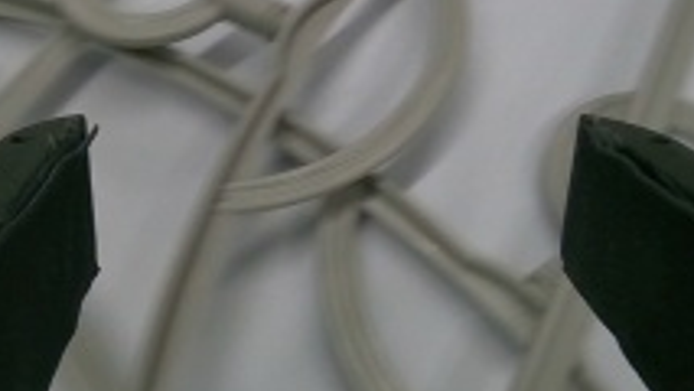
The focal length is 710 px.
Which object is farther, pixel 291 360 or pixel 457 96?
pixel 457 96

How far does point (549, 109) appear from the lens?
0.222 metres

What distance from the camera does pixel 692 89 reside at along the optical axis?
8.87 inches

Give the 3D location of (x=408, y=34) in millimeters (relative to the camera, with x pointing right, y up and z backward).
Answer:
(20, 53, -234)

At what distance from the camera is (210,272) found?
191 millimetres

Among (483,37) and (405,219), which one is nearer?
(405,219)

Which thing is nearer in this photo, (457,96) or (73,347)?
(73,347)

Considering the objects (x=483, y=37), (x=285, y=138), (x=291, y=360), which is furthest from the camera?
(x=483, y=37)

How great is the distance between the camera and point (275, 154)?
0.215m

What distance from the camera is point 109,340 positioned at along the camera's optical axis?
7.53 inches

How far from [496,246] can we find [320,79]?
2.92 inches

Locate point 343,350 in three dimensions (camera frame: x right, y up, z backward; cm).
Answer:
(-0.2, -3.9, -18.6)

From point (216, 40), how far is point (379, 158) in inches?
2.96

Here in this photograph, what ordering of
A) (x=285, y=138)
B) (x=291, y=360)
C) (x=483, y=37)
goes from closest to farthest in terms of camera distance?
1. (x=291, y=360)
2. (x=285, y=138)
3. (x=483, y=37)

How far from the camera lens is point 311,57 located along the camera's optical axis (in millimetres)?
229

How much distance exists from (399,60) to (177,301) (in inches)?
4.09

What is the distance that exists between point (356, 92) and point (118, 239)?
8.6 cm

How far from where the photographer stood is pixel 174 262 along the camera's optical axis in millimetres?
188

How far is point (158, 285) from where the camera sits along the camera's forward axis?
198 mm

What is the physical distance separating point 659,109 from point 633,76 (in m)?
0.014

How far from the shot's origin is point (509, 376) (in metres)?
0.190

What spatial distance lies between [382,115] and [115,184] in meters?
0.085

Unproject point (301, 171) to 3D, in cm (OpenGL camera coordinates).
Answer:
(-1.3, 0.7, -19.6)
